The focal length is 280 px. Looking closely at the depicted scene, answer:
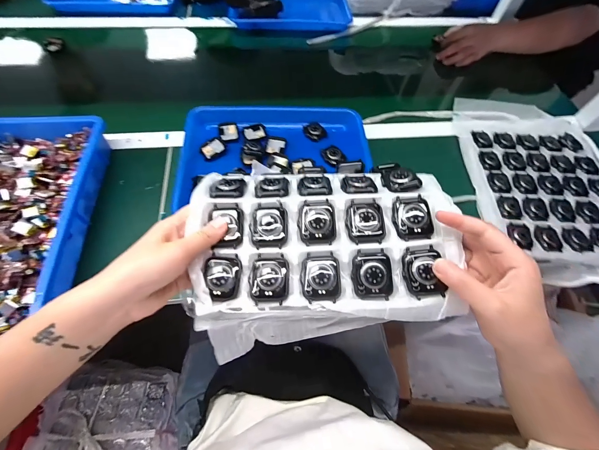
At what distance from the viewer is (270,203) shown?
289 mm

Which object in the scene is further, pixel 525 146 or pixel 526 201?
pixel 525 146

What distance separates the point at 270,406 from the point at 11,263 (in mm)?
402

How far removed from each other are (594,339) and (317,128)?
0.850 metres

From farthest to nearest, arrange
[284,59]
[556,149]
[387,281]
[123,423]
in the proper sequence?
[284,59] → [123,423] → [556,149] → [387,281]

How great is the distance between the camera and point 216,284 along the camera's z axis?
0.835 feet

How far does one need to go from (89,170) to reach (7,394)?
0.316 metres

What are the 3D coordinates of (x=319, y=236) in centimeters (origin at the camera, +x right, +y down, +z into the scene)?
(1.9, 1.2, 27.6)

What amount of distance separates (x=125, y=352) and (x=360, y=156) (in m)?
1.121

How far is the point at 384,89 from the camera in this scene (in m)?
1.716

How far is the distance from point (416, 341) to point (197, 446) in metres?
0.577

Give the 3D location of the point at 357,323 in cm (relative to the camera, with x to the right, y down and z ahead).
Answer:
(5.8, 9.8, 27.7)

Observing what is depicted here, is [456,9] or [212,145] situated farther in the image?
[456,9]

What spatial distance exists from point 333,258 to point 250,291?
0.280 ft

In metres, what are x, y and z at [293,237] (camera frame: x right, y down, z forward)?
(-0.006, 0.012, 0.279)

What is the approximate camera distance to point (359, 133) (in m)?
0.516

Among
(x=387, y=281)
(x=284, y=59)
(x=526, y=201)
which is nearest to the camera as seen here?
(x=387, y=281)

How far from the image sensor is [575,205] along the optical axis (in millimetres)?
464

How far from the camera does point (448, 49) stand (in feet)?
2.236

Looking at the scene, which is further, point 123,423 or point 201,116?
point 123,423

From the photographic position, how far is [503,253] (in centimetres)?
24.1

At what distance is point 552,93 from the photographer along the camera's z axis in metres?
0.773

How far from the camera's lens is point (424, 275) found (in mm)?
258
